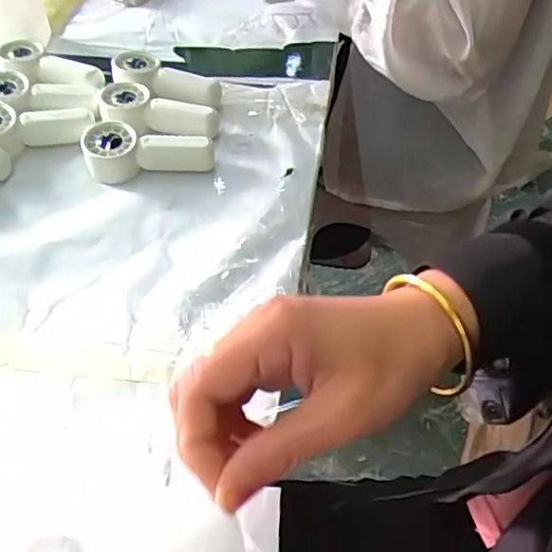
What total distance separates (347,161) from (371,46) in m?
0.22

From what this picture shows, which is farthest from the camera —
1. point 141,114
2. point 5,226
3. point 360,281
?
point 360,281

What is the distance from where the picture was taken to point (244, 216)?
48.9cm

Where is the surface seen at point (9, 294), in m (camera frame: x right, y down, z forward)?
(-0.197, 0.014, 0.434)

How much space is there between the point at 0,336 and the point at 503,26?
0.54 metres

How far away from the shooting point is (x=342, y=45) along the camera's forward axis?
67.7 cm

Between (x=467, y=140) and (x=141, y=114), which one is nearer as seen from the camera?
(x=141, y=114)

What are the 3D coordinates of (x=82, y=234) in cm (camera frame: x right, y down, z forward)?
(-15.6, -3.3, 47.6)

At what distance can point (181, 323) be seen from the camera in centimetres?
42.1

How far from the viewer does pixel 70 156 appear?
0.54 m

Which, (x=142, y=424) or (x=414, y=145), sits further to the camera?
(x=414, y=145)

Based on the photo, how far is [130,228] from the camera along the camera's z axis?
48.3 cm

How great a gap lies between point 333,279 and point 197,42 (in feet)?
2.60

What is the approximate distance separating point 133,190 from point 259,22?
0.31 m

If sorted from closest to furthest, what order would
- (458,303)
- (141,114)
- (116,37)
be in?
1. (458,303)
2. (141,114)
3. (116,37)

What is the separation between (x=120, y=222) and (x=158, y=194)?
1.65 inches

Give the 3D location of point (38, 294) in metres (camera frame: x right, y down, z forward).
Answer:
(-0.176, 0.014, 0.436)

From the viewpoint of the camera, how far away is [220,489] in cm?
23.5

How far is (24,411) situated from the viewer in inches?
14.96

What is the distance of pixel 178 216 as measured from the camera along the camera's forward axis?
0.49 m

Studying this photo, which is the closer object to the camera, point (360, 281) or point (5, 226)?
point (5, 226)

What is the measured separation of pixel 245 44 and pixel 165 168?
22.9 cm

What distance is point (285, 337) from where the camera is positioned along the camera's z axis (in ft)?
0.81
